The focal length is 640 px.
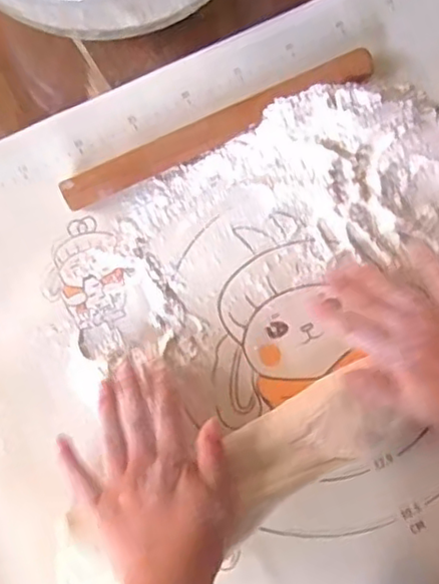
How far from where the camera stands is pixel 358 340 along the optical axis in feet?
1.449

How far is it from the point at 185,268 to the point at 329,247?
11.4 cm

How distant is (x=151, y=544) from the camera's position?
0.392m

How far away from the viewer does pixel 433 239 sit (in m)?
0.493

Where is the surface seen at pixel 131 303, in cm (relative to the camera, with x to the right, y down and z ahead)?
(-6.8, 0.9, 49.7)

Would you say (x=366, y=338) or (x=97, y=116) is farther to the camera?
(x=97, y=116)

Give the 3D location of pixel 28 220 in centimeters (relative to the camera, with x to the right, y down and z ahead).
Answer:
(-15.4, -5.7, 51.9)

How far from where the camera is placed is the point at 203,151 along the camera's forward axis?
518 mm

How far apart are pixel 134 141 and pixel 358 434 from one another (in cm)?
29.3

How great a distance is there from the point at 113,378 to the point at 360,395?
0.581 feet

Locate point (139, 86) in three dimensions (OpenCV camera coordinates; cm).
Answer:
(-6.8, -17.5, 54.3)

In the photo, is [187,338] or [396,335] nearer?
[396,335]

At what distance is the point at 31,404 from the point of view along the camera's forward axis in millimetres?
484

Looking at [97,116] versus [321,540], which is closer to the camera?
[321,540]

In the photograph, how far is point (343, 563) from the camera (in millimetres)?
451

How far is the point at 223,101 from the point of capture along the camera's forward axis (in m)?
0.536

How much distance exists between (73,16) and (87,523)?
0.370 metres

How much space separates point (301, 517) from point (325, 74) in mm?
342

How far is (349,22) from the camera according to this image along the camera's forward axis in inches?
21.41

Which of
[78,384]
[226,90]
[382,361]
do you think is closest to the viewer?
[382,361]

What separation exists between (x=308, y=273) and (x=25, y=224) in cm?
23.0

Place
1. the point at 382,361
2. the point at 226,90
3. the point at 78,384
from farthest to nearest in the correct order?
the point at 226,90, the point at 78,384, the point at 382,361

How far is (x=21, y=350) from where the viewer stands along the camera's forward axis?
491 millimetres
